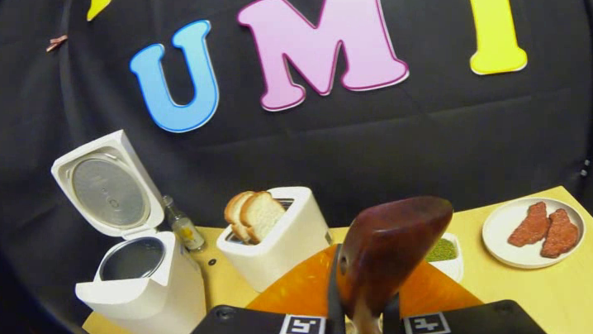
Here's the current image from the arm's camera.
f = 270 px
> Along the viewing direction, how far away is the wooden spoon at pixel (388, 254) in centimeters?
about 6.8 centimeters
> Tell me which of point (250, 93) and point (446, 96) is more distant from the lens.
point (250, 93)
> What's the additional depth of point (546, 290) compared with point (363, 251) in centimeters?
about 15.0 centimeters
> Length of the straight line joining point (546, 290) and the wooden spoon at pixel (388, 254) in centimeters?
about 41.3 centimeters
